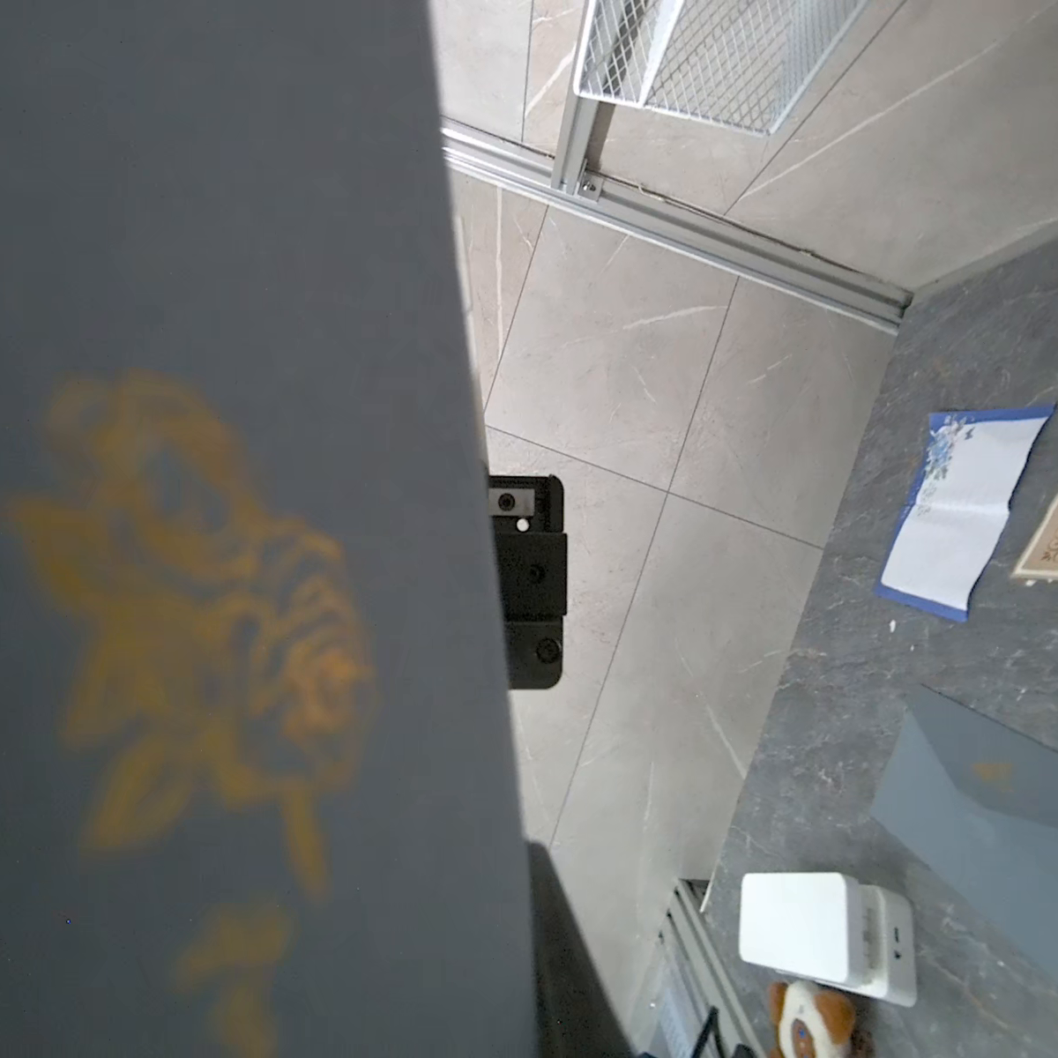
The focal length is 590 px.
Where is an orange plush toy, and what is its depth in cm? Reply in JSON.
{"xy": [809, 1011], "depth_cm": 44.9}
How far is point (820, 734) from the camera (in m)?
0.59
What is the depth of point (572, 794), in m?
0.77
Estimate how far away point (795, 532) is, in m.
0.75
